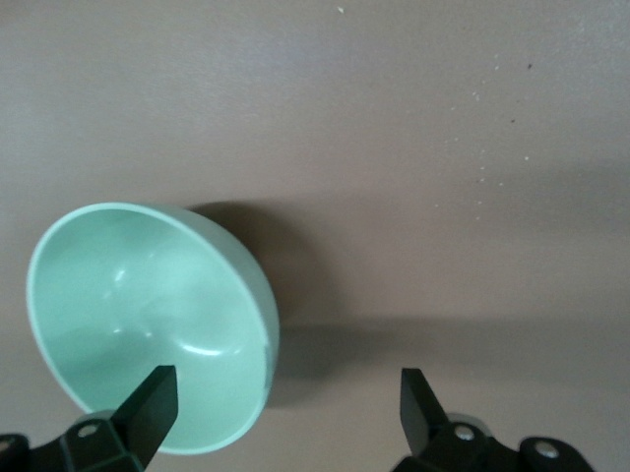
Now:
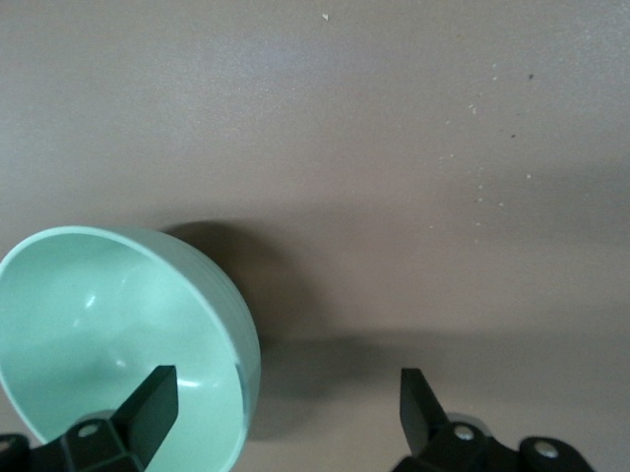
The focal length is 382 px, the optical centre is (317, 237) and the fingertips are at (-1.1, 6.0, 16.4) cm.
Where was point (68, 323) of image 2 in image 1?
[99, 295]
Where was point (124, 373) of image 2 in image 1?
[152, 343]
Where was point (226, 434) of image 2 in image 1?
[246, 397]
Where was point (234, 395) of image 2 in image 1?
[253, 364]
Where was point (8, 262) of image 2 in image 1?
[47, 239]
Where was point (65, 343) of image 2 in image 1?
[98, 314]
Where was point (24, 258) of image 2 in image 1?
[61, 234]
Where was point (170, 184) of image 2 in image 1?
[195, 166]
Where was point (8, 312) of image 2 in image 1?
[47, 284]
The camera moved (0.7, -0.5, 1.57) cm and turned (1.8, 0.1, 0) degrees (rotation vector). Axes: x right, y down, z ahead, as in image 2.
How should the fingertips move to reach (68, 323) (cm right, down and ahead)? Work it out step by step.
Same point in image 1: (99, 295)
Lens distortion: small
Corrected for the turn = (99, 295) rotated by (-1.8, -0.1, 0) degrees = (97, 307)
Parallax in x = 97 - 68 = 29 px
Pixels from centre = 97 - 317 = -220 px
Depth = (focal length * move right - pixels from centre * move ahead) / parallax = (382 * 0.7 - (-220) * 1.57) / 29 = (267.4 - (-345.4)) / 29 = 612.8 / 29 = 21.1 cm
Right of the camera: about -13.9 cm
Down from the camera: about 4.8 cm
From the fingertips = (right, down, depth) - fingertips = (-13.9, 4.8, 21.1) - (-1.1, 6.0, 16.4) = (-12.8, -1.2, 4.7) cm
Between the fingers? no
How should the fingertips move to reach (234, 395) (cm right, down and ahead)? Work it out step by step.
Same point in image 1: (253, 364)
Lens distortion: small
Corrected for the turn = (253, 364) rotated by (-1.8, -0.1, 0) degrees = (252, 378)
Parallax in x = 252 - 234 = 18 px
Pixels from centre = 252 - 317 = -65 px
Depth = (focal length * move right - pixels from centre * move ahead) / parallax = (382 * 0.7 - (-65) * 1.57) / 18 = (267.4 - (-102.05)) / 18 = 369.45 / 18 = 20.5 cm
Right of the camera = (x - centre x) * depth / focal length = (234 - 317) * 20.5 / 382 = -4.5 cm
Down from the camera = (y - centre y) * depth / focal length = (395 - 237) * 20.5 / 382 = 8.5 cm
From the fingertips = (right, down, depth) - fingertips = (-4.5, 8.5, 20.5) - (-1.1, 6.0, 16.4) = (-3.4, 2.5, 4.1) cm
Between the fingers? no
